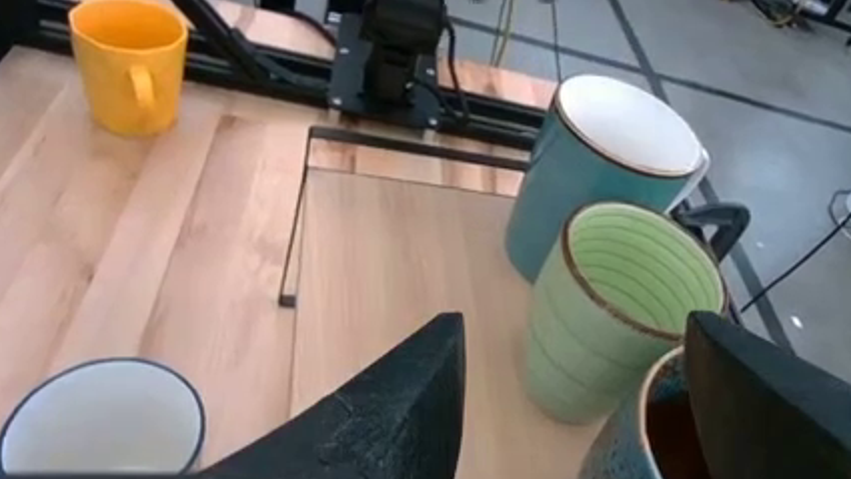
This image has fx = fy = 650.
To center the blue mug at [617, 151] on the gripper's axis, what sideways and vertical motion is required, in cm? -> right by 4.0 cm / down by 3.1 cm
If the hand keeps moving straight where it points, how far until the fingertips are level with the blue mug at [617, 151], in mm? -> 249 mm
